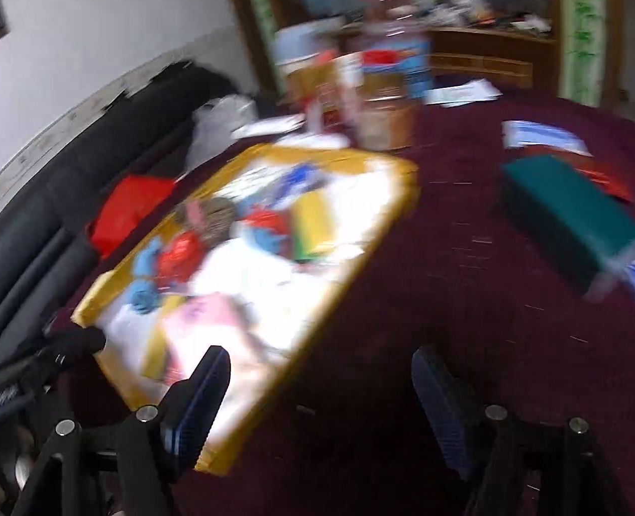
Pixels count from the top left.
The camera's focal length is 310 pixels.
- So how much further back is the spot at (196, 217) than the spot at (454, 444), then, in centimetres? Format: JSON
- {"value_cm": 23.6}
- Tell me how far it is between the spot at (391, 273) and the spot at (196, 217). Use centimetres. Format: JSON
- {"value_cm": 20.0}
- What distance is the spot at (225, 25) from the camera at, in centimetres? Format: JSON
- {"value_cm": 133.8}
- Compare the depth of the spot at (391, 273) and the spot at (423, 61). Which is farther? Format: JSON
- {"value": "spot at (423, 61)"}
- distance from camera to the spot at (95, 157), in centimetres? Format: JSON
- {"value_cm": 91.7}
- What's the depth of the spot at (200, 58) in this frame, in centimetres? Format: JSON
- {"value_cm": 133.6}
